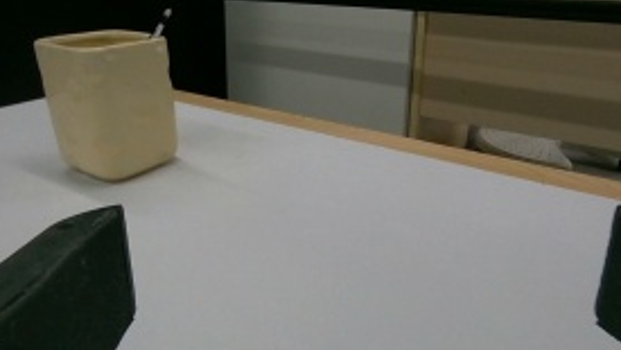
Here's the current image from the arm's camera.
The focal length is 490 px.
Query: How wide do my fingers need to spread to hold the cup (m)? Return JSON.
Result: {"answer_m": 0.100}
